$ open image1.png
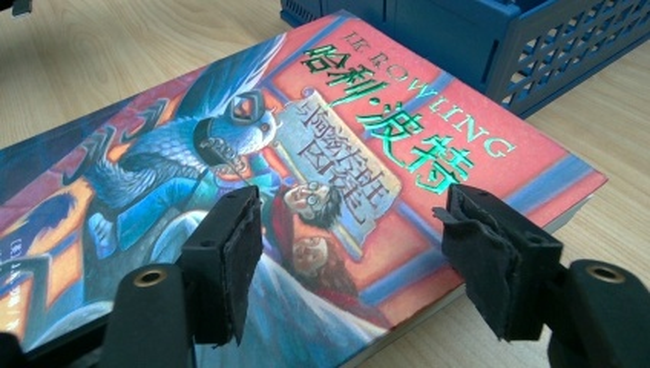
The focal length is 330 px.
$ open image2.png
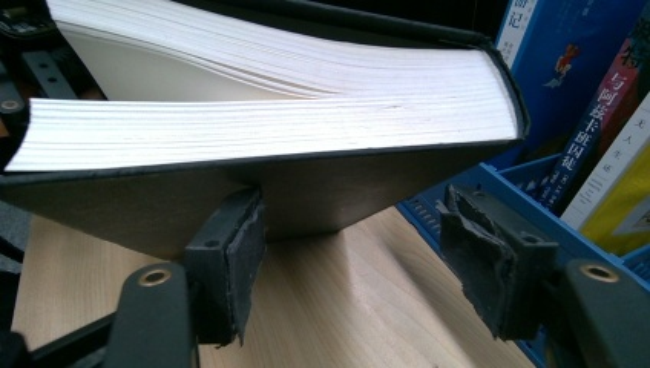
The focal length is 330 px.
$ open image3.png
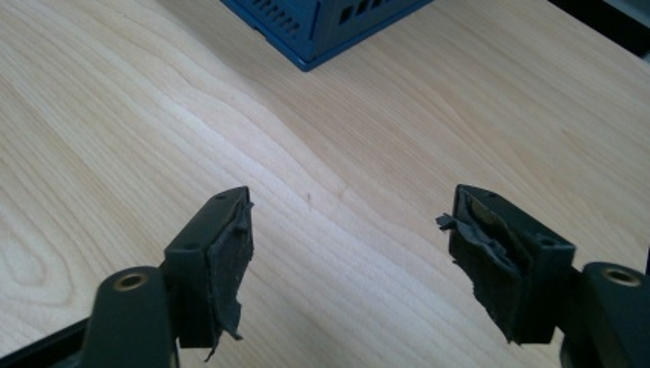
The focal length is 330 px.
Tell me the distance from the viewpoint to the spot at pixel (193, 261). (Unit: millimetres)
66 millimeters

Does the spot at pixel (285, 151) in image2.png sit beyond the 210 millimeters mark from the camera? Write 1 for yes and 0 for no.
0

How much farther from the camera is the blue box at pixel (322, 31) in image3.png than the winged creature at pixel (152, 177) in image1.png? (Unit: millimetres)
62 millimeters

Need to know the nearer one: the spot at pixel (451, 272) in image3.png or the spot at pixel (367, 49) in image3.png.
The spot at pixel (451, 272) in image3.png

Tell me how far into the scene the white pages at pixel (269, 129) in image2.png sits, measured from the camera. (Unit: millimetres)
106 millimeters

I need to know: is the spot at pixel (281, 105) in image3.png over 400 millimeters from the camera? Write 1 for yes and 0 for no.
0

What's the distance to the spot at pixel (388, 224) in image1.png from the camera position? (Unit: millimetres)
116 millimeters

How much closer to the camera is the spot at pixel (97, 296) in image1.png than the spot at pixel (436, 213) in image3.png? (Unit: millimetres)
96 millimeters

